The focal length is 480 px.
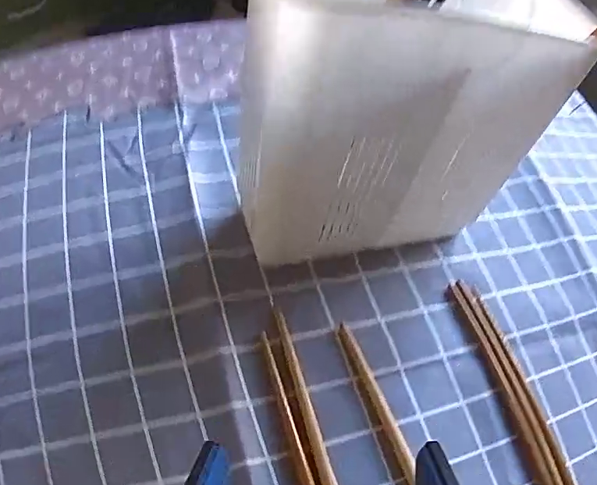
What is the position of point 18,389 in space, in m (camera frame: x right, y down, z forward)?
(-0.151, 0.070, 0.216)

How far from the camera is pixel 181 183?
300mm

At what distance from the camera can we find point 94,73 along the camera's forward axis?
358 millimetres

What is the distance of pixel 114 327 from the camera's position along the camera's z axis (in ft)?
0.795

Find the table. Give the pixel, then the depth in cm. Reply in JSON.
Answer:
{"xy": [51, 309], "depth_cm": 24.3}

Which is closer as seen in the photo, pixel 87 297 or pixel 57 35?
pixel 87 297

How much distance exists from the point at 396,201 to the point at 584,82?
0.741 m

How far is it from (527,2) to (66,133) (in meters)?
0.305

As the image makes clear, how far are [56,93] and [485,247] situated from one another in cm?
34.5

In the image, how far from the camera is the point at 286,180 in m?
0.214

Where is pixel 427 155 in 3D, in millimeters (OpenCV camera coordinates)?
(57, -41, 211)

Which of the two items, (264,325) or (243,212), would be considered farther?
(243,212)

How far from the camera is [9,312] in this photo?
9.40 inches

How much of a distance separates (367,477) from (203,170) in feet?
0.692

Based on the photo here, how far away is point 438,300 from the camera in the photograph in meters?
0.277

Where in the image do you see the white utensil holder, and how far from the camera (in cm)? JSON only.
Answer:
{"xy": [387, 137], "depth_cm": 19.4}

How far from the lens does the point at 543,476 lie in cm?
22.0

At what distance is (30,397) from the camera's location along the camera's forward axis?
21.4 cm

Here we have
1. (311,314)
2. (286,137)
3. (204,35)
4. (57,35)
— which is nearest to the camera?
(286,137)
